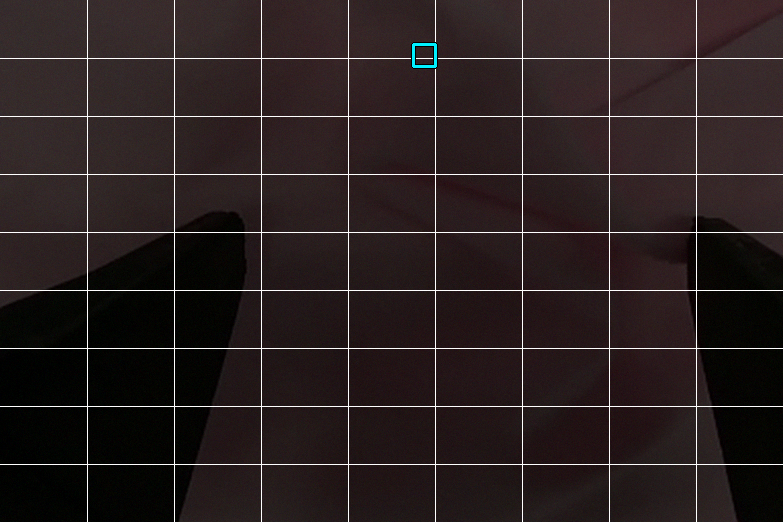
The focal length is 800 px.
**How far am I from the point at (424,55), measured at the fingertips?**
about 40 mm

